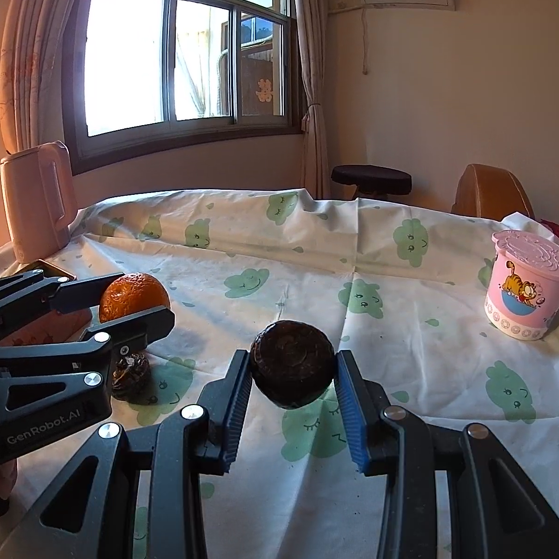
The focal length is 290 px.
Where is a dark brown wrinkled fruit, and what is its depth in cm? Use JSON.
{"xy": [293, 363], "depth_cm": 11.0}
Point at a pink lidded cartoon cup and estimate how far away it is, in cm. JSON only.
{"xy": [529, 287], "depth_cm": 18.9}
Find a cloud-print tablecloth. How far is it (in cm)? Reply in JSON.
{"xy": [381, 252], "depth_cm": 32.5}
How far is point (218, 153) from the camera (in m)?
1.569
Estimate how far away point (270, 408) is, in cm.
17.2
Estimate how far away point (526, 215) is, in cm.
82.9
